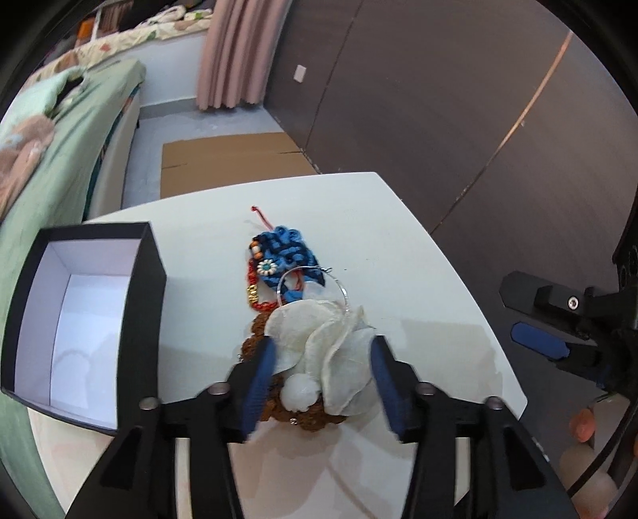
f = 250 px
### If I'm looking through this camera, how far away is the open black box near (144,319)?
10.9 centimetres.

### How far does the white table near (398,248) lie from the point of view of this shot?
24.6 centimetres.

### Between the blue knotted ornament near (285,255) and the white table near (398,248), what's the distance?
12.6 centimetres.

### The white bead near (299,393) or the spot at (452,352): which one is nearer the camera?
The white bead near (299,393).

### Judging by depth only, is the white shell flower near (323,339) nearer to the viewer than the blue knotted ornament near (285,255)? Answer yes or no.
Yes.

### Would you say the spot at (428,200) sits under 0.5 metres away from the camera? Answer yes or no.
No.

